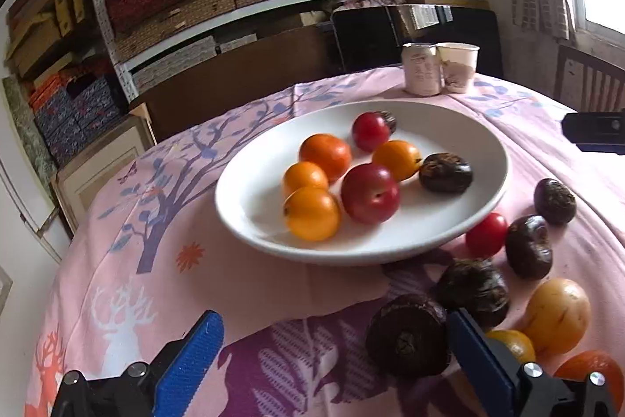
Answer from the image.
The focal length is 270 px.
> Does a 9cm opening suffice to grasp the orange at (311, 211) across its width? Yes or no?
Yes.
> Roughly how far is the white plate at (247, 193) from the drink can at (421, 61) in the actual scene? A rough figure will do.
34cm.
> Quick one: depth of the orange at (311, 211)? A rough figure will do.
16cm.
